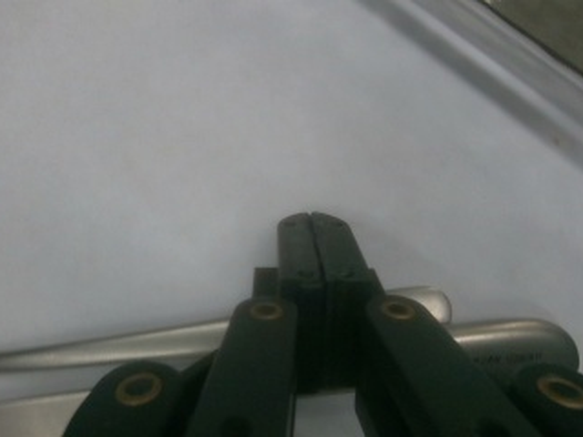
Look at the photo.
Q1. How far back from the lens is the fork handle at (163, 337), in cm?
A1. 10.2 centimetres.

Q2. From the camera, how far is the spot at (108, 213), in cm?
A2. 11.3 centimetres.

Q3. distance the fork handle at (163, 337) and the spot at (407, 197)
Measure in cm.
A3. 7.9 centimetres.

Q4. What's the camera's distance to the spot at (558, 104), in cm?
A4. 12.6 centimetres.

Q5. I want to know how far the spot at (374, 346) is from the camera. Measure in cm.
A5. 6.7 centimetres.

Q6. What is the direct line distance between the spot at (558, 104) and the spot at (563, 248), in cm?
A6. 4.5 centimetres.

